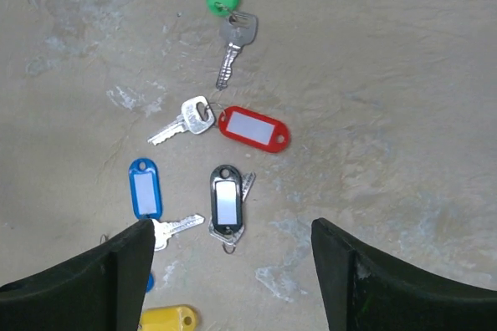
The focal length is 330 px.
Once the photo is flipped top to bottom, which side of the frame holds the blue-tagged key at (142, 170), left or right? Return JSON.
Answer: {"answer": "left"}
To get farther from the blue-tagged key at (142, 170), which way should the gripper slide sideways in the camera's view, right or left? Return JSON.
Answer: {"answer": "right"}
With y growing downward, would a filter keeping objects whose y is smaller than the y of the blue-tagged key at (142, 170) keep the green-tagged key at (221, 7)? Return JSON.
Answer: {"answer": "yes"}
